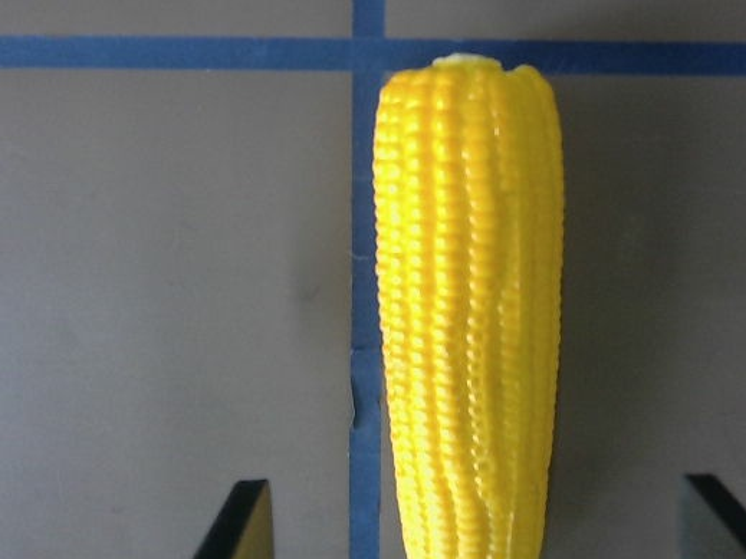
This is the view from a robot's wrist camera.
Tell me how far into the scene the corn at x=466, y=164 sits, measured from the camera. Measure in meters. 0.161 metres
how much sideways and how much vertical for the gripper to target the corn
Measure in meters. 0.001 metres left; 0.079 metres up
